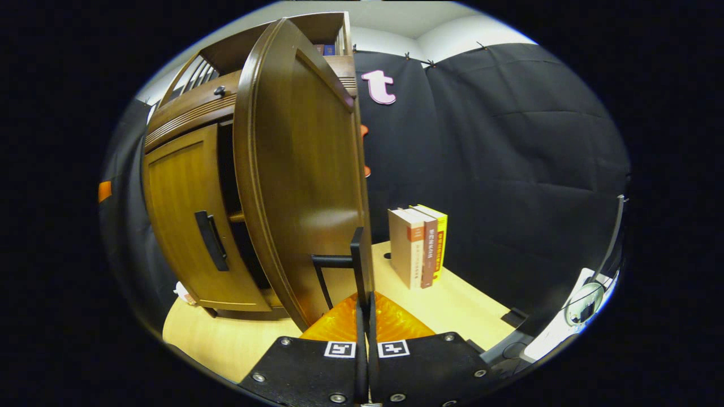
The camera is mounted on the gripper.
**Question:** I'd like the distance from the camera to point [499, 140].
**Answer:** Roughly 65.7 centimetres.

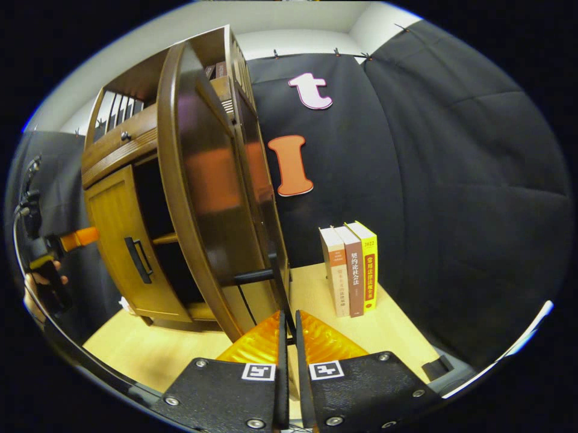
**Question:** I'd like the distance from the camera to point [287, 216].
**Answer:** Roughly 90.3 centimetres.

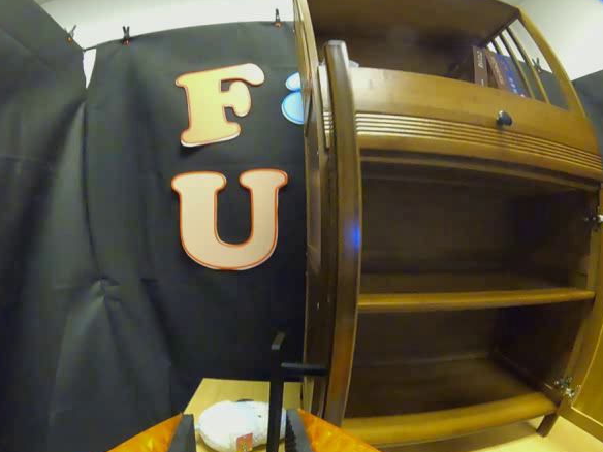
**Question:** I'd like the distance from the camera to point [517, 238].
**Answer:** Roughly 74.0 centimetres.

